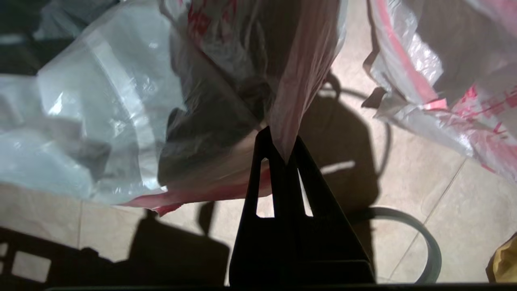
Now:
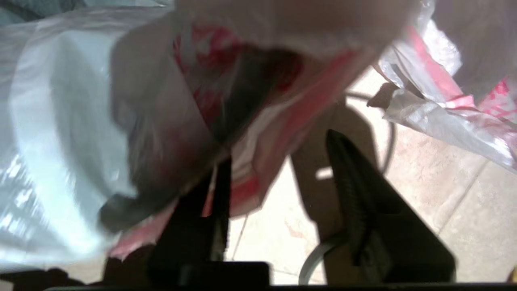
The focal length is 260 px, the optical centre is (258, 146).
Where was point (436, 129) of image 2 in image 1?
[415, 126]
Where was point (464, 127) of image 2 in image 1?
[436, 125]
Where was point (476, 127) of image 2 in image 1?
[445, 124]
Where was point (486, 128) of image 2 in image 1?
[453, 125]
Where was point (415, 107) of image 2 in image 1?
[399, 108]
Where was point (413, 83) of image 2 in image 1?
[398, 88]
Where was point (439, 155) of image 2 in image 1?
[425, 151]
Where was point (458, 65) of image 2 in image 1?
[440, 72]
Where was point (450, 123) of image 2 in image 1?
[425, 121]
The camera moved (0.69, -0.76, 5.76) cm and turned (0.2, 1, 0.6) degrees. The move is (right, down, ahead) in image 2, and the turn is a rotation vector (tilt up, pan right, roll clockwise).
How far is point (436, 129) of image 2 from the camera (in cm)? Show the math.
In image 1: (415, 126)
Lens distortion: small
With the camera's turn undone = (415, 126) rotated by (-0.2, -1, -0.6) degrees = (409, 126)
Parallax in x = 409 - 436 = -27 px
Pixels from centre = 409 - 258 = 151 px
Depth = (focal length × move right - pixels from centre × move ahead) / parallax = (260 × 0.69 - 151 × 5.76) / (-27) = (179.4 - 869.76) / (-27) = -690.36 / (-27) = 25.6 cm
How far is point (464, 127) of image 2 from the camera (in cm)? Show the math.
In image 1: (436, 125)
Lens distortion: small
With the camera's turn undone = (436, 125) rotated by (-0.2, -1, -0.6) degrees = (429, 124)
Parallax in x = 429 - 464 = -35 px
Pixels from centre = 429 - 258 = 171 px
Depth = (focal length × move right - pixels from centre × move ahead) / parallax = (260 × 0.69 - 171 × 5.76) / (-35) = (179.4 - 984.96) / (-35) = -805.56 / (-35) = 23.0 cm
